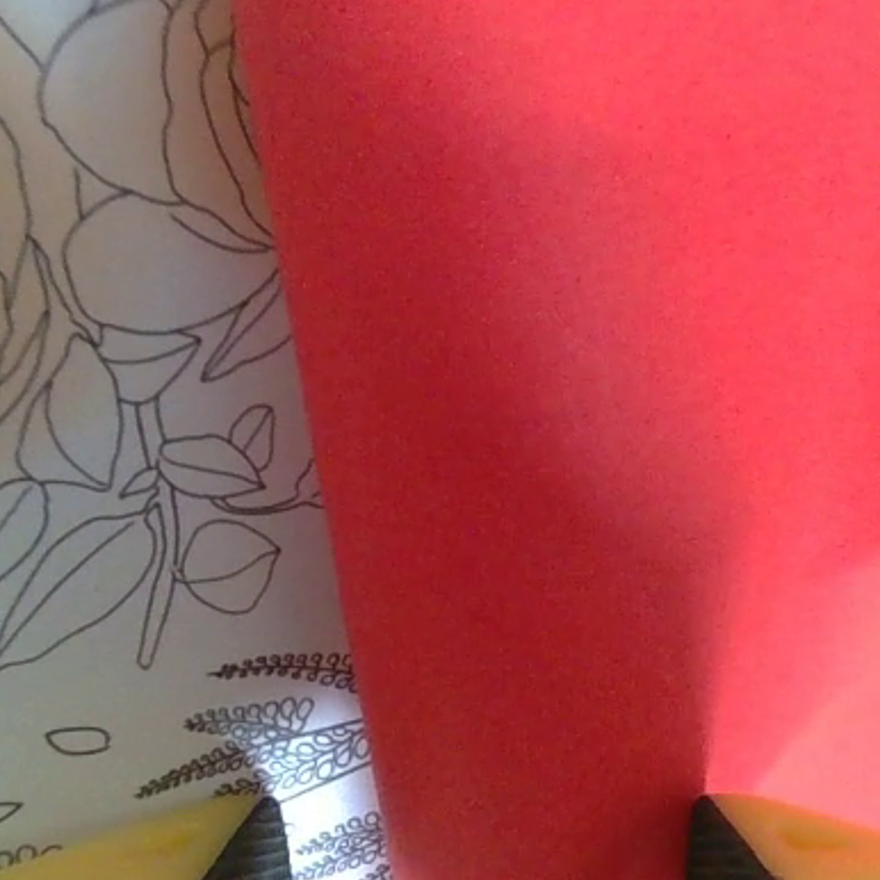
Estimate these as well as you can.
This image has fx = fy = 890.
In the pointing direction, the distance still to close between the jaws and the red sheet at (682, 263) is 0.012 metres.
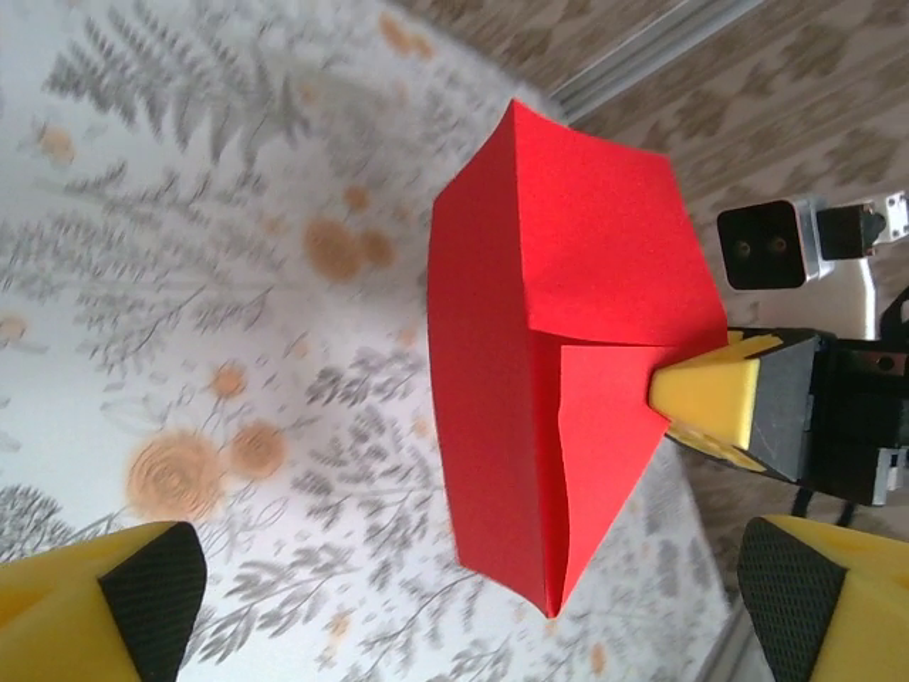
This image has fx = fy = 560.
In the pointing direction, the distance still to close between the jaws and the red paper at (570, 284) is 0.130 metres.
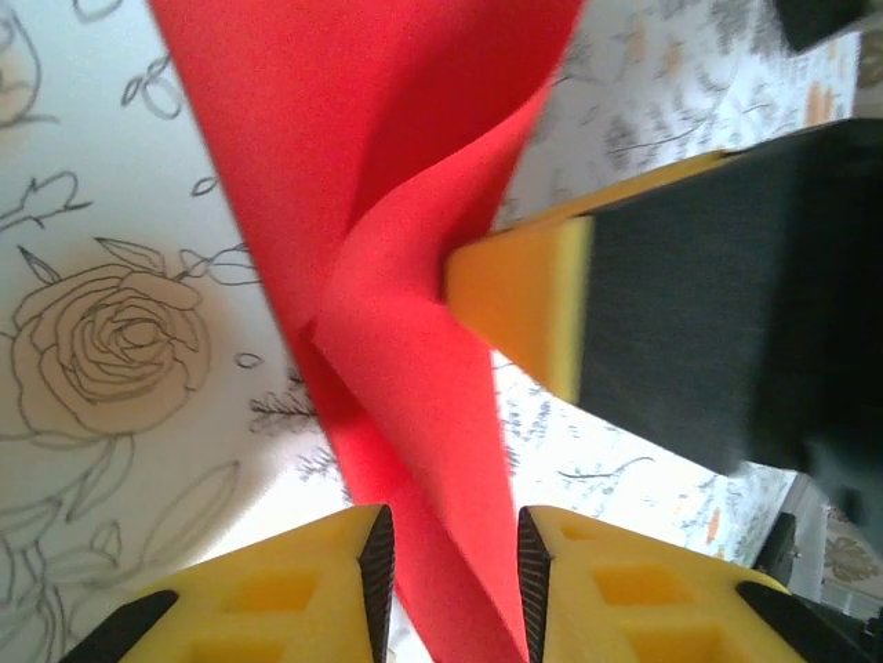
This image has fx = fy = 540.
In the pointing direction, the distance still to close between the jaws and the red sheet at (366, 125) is 0.043 metres.
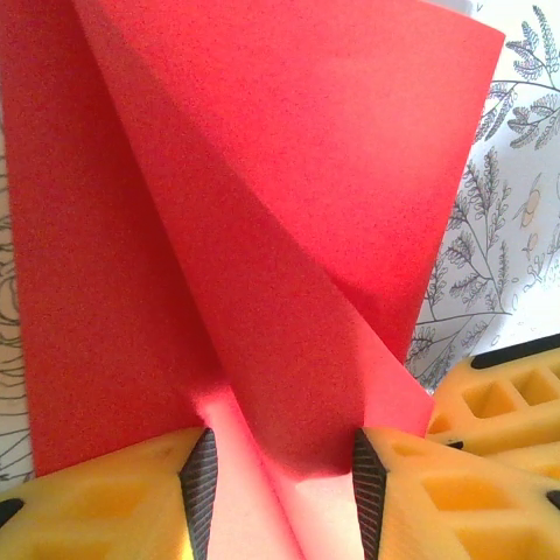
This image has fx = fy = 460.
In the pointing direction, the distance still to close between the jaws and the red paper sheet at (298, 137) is 0.014 metres.
